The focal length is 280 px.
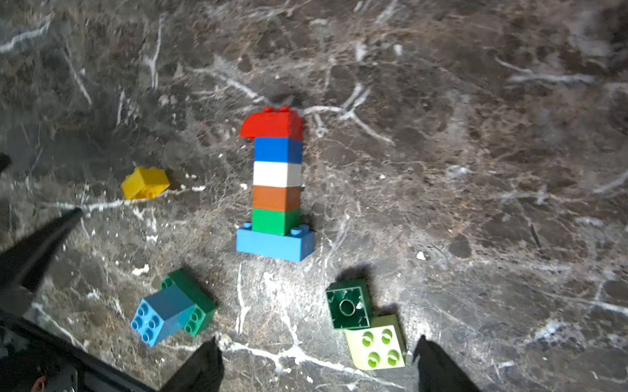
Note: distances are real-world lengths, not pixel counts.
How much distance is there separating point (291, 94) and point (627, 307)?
0.289 m

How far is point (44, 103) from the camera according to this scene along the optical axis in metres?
0.393

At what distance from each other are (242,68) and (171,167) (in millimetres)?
134

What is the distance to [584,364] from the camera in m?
0.195

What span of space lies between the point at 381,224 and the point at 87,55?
0.412 meters

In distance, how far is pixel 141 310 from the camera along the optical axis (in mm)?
265

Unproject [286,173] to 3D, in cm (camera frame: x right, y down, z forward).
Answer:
(-2.3, -1.8, 23.3)

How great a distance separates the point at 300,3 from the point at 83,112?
1.039 feet

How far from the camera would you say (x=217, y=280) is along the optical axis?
305mm

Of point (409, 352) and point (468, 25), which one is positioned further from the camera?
point (409, 352)

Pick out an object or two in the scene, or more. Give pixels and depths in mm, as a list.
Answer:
- light blue oblong brick (275, 244): 240 mm
- red brick (272, 124): 234 mm

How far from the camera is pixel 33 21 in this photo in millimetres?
388

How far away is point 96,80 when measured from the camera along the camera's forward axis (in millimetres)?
351

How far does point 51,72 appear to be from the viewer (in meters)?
0.382

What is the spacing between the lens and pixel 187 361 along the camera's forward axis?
0.268 feet

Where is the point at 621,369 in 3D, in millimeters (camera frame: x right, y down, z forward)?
(209, 109, 188)

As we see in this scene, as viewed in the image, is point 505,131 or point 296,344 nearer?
point 505,131

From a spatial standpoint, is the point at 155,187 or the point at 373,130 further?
the point at 155,187
